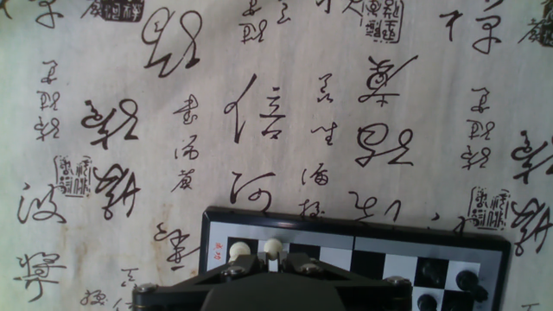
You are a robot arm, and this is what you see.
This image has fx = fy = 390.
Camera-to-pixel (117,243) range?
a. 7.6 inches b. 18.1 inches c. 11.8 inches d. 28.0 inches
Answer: c
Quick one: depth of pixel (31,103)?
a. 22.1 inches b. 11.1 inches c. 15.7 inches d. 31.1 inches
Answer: b
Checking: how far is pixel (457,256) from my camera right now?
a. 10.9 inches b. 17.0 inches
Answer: a
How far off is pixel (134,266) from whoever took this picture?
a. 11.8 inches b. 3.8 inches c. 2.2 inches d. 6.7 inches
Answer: a
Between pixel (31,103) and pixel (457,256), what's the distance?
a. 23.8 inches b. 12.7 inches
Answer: b
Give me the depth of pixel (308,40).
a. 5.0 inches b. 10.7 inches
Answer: b
